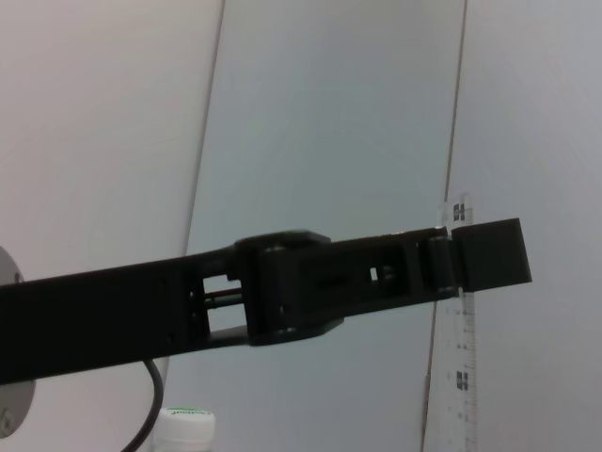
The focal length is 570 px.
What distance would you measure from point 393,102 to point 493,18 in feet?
0.41

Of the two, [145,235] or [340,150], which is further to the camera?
[145,235]

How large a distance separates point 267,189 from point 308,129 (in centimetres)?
9.2

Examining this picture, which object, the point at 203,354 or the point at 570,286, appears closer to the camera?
the point at 570,286

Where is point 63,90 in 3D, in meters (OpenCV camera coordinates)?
(-0.300, -0.168, 0.707)

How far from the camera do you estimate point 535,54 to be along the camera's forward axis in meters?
0.51

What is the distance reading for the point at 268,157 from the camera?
28.72 inches

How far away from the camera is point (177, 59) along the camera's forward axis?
2.654 feet

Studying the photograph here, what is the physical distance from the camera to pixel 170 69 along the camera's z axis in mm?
802

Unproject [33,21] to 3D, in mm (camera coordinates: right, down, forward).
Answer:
(-328, -247, 687)

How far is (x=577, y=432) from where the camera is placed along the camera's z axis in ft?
1.34

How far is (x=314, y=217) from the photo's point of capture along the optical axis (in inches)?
25.67

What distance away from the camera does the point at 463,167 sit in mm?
536

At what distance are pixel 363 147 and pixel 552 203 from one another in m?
0.22

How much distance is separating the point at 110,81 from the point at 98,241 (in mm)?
208

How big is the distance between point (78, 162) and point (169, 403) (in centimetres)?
33.3

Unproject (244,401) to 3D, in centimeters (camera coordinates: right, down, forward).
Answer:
(-7.3, 20.1, 65.9)

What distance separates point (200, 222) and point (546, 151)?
47.6 cm

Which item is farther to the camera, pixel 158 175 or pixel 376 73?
pixel 158 175

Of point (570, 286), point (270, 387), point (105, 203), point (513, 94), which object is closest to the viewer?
point (570, 286)

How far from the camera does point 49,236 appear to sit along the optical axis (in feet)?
2.26

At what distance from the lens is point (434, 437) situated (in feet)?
1.60

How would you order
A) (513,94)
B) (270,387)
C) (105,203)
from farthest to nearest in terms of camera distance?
(105,203)
(270,387)
(513,94)
